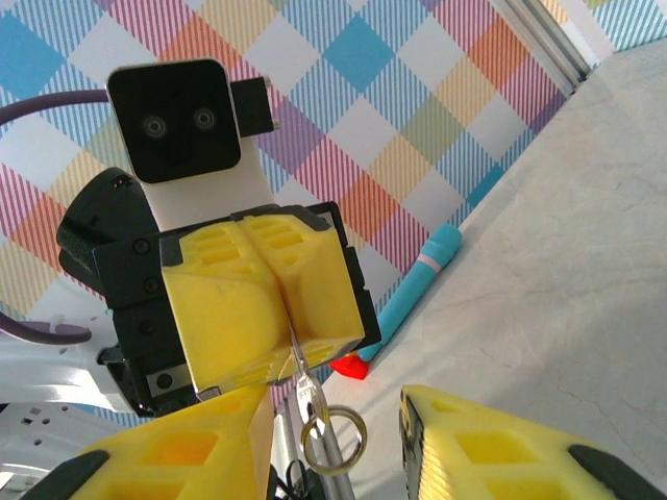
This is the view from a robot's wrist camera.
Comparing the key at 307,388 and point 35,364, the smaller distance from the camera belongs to the key at 307,388.
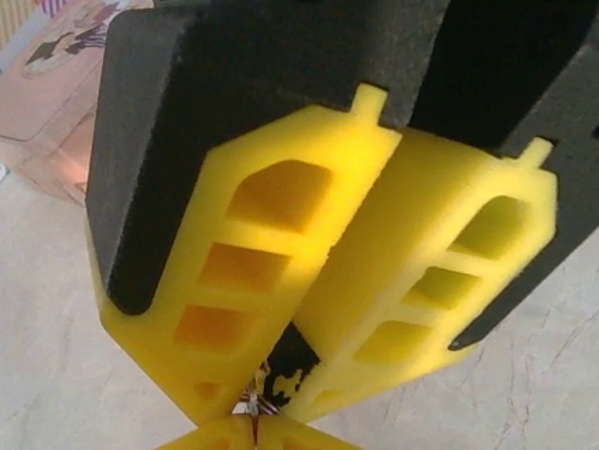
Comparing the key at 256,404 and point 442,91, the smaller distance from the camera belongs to point 442,91.
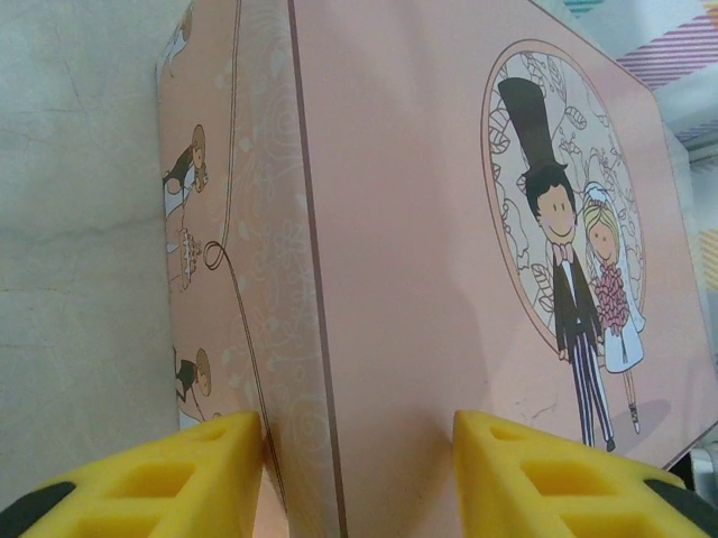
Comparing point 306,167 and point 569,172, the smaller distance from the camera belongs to point 306,167.
